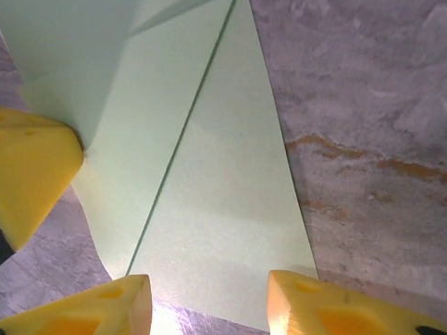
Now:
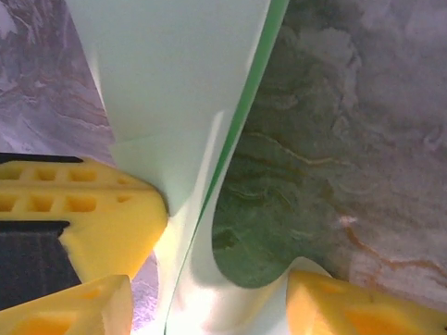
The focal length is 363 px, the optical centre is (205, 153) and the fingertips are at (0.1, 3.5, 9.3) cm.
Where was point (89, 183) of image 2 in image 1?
out of view
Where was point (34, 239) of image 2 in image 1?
out of view
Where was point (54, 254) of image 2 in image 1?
out of view
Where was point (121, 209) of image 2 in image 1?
[28, 141]
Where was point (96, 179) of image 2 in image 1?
[3, 120]
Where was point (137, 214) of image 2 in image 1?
[47, 146]
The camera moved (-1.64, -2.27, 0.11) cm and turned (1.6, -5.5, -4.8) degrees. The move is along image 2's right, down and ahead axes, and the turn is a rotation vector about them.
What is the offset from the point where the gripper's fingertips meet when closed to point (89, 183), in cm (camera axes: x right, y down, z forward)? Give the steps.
Match in image 1: out of view, so can't triangulate
Depth: about 12.6 cm
Right of the camera = (x - centre x) * depth / focal length = (89 - 205) * 12.6 / 363 = -4.0 cm
Down from the camera = (y - centre y) * depth / focal length = (183 - 153) * 12.6 / 363 = 1.0 cm
From the fingertips = (right, down, depth) - fingertips = (-4.0, 1.0, 12.6) - (0.1, 3.5, 9.3) = (-4.1, -2.5, 3.3) cm
Would the fingertips close on that exact spot? no
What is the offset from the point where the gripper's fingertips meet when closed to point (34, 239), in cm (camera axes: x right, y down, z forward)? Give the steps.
Match in image 1: out of view, so can't triangulate
Depth: about 9.8 cm
Right of the camera = (x - centre x) * depth / focal length = (34 - 205) * 9.8 / 363 = -4.6 cm
Down from the camera = (y - centre y) * depth / focal length = (239 - 153) * 9.8 / 363 = 2.3 cm
From the fingertips = (right, down, depth) - fingertips = (-4.6, 2.3, 9.8) - (0.1, 3.5, 9.3) = (-4.7, -1.2, 0.5) cm
Would the fingertips close on that exact spot? maybe
